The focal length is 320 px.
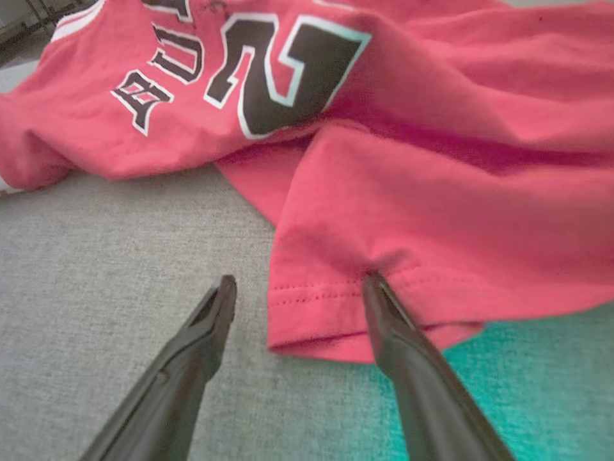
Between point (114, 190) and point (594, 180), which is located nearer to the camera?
point (594, 180)

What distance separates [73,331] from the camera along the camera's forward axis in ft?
0.368

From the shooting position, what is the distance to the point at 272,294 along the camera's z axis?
104mm

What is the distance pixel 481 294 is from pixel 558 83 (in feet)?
0.334

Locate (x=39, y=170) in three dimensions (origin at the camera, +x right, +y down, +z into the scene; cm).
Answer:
(-13.0, -2.9, 14.8)

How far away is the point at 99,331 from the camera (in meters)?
0.111

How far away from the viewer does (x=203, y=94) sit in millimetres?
145

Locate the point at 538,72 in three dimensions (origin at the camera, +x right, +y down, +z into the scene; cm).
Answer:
(9.5, -6.5, 13.6)

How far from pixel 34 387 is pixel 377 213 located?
0.137m

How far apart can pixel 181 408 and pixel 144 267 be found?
0.076 m

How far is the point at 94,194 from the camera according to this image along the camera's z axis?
15.3 cm

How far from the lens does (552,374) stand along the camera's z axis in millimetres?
86

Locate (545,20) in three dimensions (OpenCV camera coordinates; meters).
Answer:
(0.111, -0.097, 0.153)

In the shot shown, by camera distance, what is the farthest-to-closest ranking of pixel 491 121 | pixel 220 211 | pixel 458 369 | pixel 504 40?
1. pixel 504 40
2. pixel 220 211
3. pixel 491 121
4. pixel 458 369

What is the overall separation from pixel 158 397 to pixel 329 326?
0.173 feet

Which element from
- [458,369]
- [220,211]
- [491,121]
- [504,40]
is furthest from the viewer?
[504,40]

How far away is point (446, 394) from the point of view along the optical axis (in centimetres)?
6.3

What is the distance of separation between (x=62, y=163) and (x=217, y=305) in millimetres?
126

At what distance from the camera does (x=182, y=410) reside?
2.44 inches

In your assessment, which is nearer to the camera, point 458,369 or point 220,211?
point 458,369

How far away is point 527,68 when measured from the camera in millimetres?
137

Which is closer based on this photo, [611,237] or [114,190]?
[611,237]

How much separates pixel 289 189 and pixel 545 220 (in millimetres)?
85
